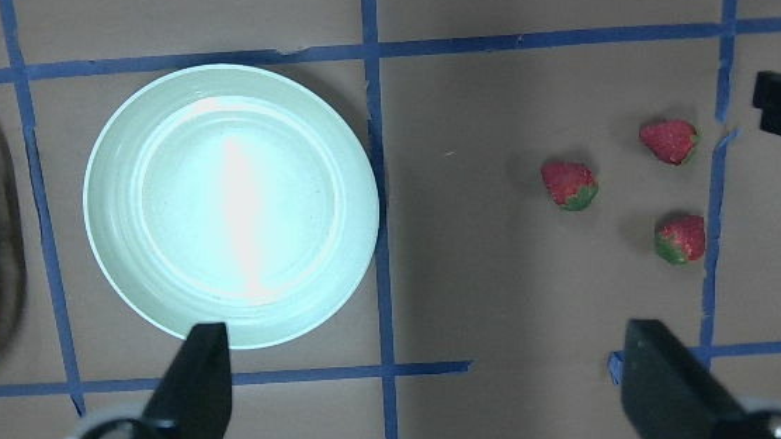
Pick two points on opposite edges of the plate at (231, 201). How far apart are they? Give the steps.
Physical size ≈ 19.7 cm
Opposite edges: (86, 175), (375, 235)
Size in the image = √((375 - 86)² + (235 - 175)²) = 295 px
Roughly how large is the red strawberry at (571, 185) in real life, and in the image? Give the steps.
Physical size ≈ 3.5 cm
Opposite edges: (560, 162), (583, 209)
Size in the image = √((583 - 560)² + (209 - 162)²) = 52 px
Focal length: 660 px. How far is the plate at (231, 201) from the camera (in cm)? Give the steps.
Depth = focal length × physical size / size in the image = 660 × 19.7 / 295 = 44.1 cm
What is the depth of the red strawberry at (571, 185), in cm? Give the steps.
Depth = focal length × physical size / size in the image = 660 × 3.5 / 52 = 44.4 cm
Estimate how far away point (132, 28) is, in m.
0.437
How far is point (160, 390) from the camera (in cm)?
11.5
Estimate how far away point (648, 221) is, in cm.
47.1
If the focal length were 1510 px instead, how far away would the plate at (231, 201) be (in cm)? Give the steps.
Depth = focal length × physical size / size in the image = 1510 × 19.7 / 295 = 100.8 cm
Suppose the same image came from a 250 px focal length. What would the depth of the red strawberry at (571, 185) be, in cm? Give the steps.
Depth = focal length × physical size / size in the image = 250 × 3.5 / 52 = 16.8 cm
